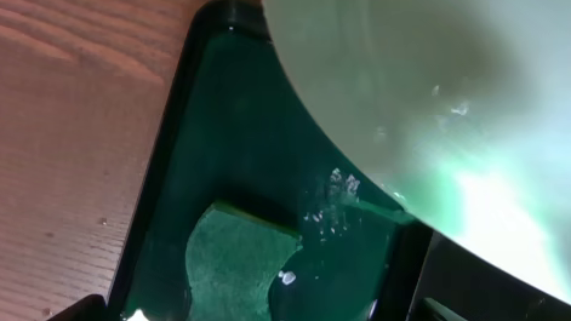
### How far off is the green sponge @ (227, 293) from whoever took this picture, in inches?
9.8

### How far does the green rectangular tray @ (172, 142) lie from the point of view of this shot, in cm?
26.8

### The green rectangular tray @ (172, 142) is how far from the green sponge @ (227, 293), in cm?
10.8

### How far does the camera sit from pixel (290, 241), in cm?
25.4

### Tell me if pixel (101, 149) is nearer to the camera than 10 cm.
nope

